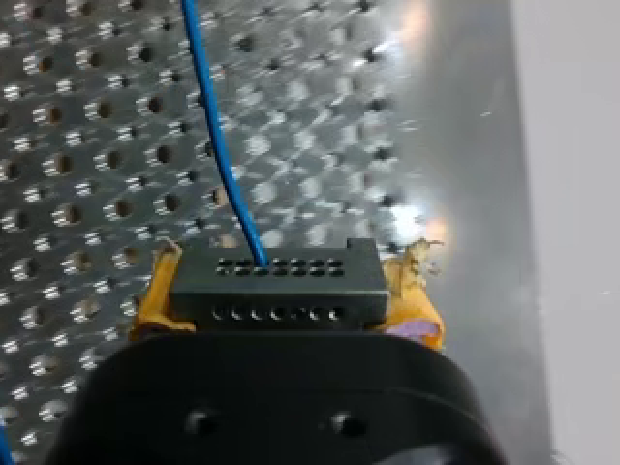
The distance between the lens and the spot at pixel [140, 299] is 0.236 m.
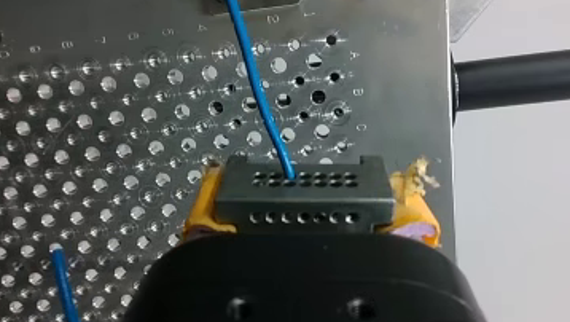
The distance between the lens and the connector @ [301, 192] is 0.115 m.
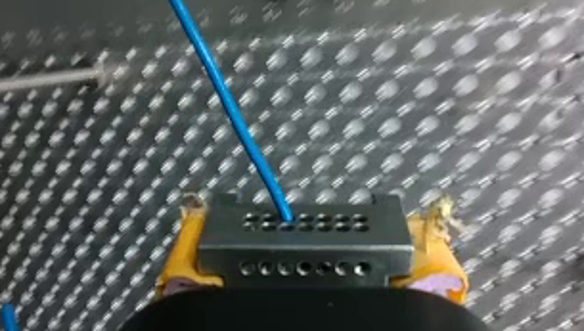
The distance between the lens and the dark connector @ [299, 243] is 0.114 m.
